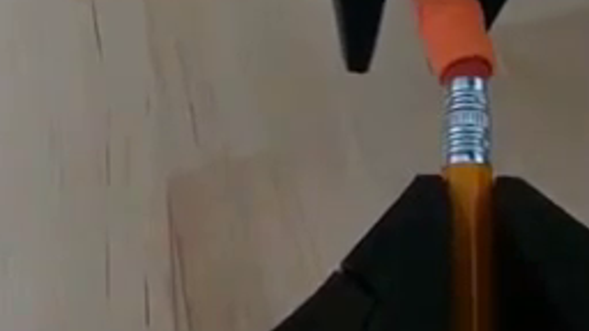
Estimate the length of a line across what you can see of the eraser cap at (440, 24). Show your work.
Real size: about 1.1 cm
Edges: (417, 31), (481, 13)
Apparent size = sqrt((481 - 417)^2 + (31 - 13)^2) = 66 px
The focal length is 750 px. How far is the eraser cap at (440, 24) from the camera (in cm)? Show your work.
Distance from the camera = focal length * real size / apparent size = 750 * 1.1 / 66 = 12.5 cm
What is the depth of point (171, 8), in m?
0.21
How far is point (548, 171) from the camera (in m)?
0.19
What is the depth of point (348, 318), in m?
0.07
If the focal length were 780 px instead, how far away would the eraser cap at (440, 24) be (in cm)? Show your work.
Distance from the camera = focal length * real size / apparent size = 780 * 1.1 / 66 = 13.0 cm
